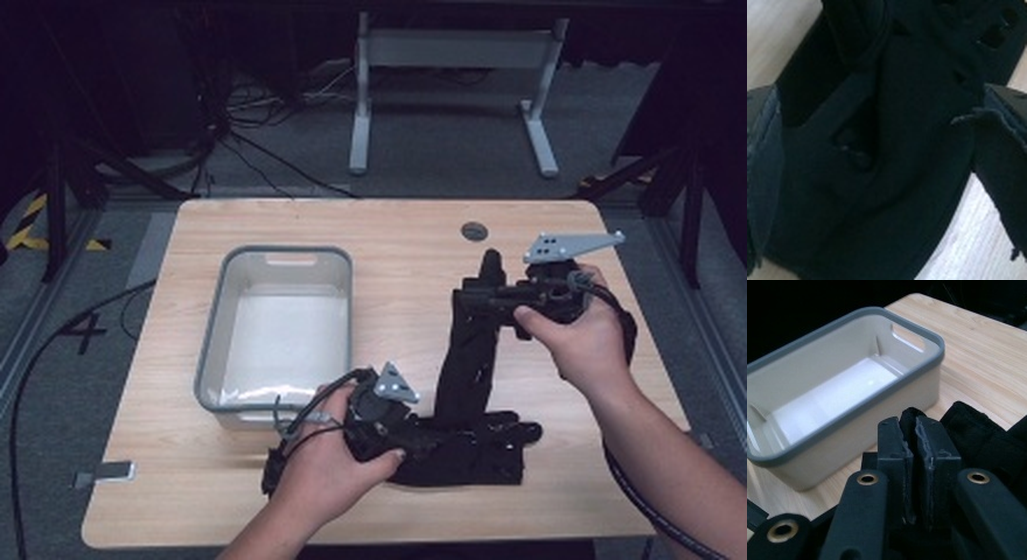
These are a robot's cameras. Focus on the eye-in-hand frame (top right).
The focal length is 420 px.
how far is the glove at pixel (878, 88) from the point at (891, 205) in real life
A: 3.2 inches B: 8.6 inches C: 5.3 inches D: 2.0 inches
D
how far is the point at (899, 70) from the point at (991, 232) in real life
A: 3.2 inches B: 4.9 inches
A
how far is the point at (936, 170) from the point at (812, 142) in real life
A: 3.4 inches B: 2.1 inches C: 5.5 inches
B
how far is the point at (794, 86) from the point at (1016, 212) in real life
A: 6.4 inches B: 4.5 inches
B
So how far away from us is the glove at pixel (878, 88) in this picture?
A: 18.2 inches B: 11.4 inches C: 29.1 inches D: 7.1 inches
D
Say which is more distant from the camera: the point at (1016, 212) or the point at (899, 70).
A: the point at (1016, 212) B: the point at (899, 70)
B
